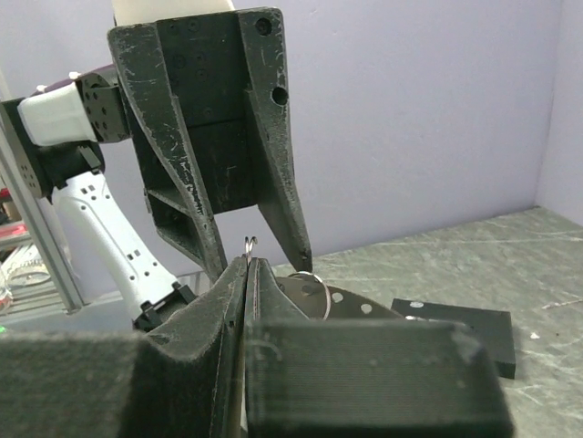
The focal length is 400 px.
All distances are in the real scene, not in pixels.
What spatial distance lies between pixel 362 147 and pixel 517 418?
1.632 feet

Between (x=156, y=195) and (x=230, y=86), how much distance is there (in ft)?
0.219

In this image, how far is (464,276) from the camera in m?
0.693

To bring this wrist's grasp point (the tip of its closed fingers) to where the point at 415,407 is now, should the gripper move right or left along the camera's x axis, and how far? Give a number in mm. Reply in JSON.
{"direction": "right", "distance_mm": 25}

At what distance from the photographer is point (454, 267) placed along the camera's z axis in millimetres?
723

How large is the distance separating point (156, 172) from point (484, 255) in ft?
2.283

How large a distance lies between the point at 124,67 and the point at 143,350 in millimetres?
162

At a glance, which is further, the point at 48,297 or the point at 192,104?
the point at 48,297

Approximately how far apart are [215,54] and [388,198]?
2.265ft

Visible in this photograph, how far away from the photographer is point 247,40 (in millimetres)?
179

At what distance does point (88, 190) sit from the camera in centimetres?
48.9

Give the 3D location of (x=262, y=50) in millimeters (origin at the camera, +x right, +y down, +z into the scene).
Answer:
(-14, -78, 181)

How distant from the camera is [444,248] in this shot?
0.781 m

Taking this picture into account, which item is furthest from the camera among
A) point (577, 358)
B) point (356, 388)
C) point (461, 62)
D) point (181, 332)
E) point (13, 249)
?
point (13, 249)

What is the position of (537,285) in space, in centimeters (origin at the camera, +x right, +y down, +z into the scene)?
(38.9, 10.4, 64.7)

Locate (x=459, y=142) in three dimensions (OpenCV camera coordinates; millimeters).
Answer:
(336, -153, 813)

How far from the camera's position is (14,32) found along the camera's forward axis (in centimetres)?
59.7

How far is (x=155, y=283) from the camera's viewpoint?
487 mm

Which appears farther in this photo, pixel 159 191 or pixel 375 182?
pixel 375 182

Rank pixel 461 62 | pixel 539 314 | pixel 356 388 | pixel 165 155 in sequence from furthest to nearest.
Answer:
1. pixel 461 62
2. pixel 539 314
3. pixel 165 155
4. pixel 356 388

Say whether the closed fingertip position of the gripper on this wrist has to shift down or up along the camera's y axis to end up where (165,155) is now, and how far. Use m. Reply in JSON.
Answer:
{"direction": "up", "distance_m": 0.045}

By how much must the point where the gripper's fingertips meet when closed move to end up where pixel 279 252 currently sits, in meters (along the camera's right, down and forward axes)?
(-0.012, 0.052, 0.688)

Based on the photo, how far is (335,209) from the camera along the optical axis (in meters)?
0.819

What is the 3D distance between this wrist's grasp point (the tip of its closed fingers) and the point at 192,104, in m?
0.091

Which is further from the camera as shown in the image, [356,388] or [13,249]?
[13,249]

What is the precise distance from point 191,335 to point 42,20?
0.729 meters

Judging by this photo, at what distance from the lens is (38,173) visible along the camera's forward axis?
45.9 cm
